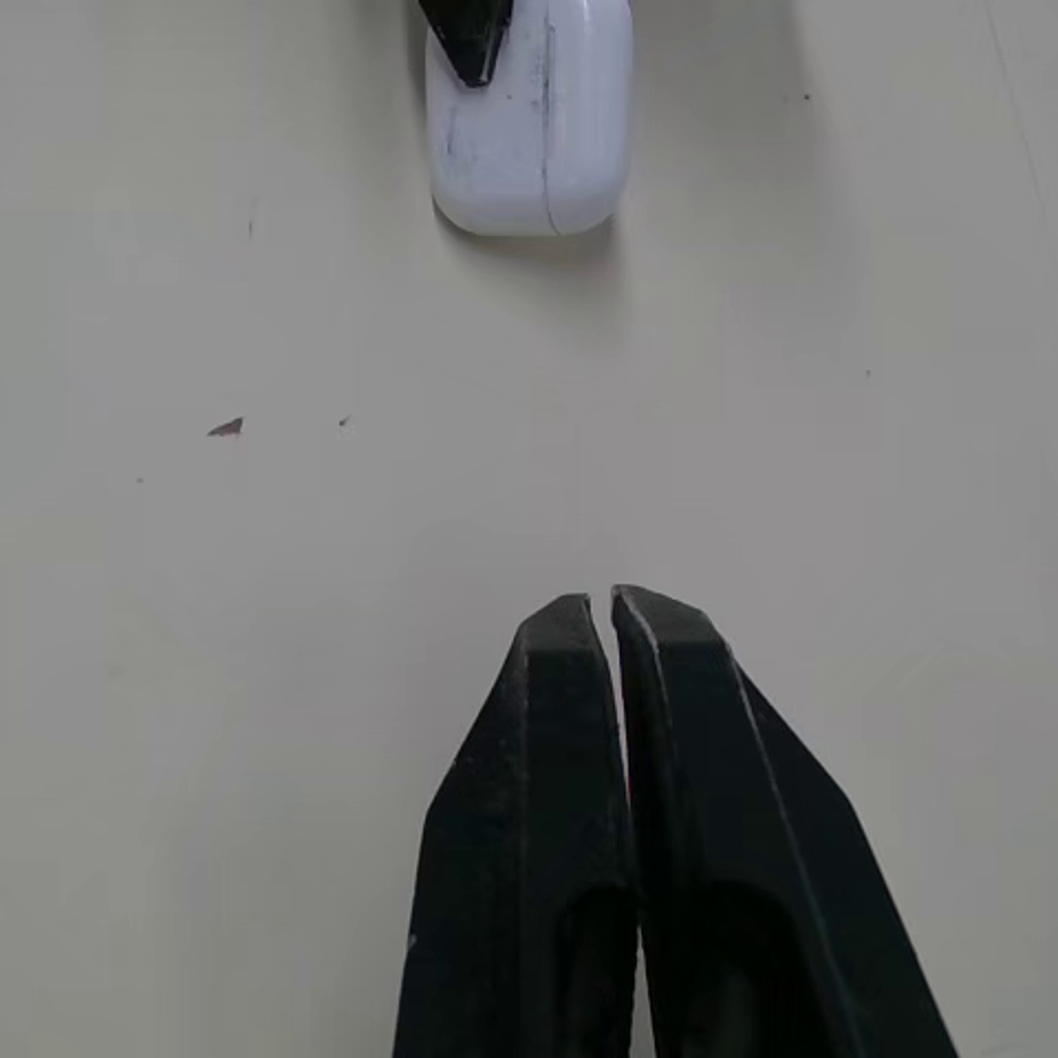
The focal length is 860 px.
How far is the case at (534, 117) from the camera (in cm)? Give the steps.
True size ≈ 4.2 cm
Edge pixels: (426, 117), (629, 117)
Apparent size = 629 − 426 = 203 px
Distance = focal length × true size / apparent size = 860 × 4.2 / 203 = 17.8 cm
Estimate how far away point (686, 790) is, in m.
0.06
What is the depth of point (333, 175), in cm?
18.7
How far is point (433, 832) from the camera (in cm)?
6.5
